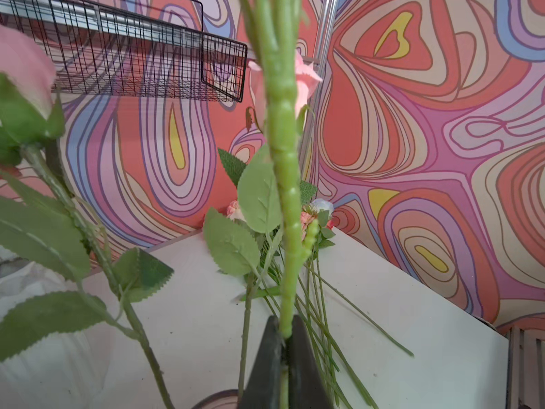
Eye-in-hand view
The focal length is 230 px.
Query: Checking: how far is pixel (x=490, y=365) from my camera right now?
Result: Estimated at 44.9 cm.
Query: depth of pixel (x=387, y=246)
Result: 72.4 cm from the camera.
Query: Verify: pixel (x=201, y=51) has smaller depth from the camera than pixel (x=472, y=298). (Y/N)
Result: Y.
Query: From where this photo was taken, how far away is pixel (x=389, y=173)?
Result: 66.1 cm or so.
Query: How far does the camera sit from pixel (x=396, y=105)?
Result: The depth is 60.3 cm.
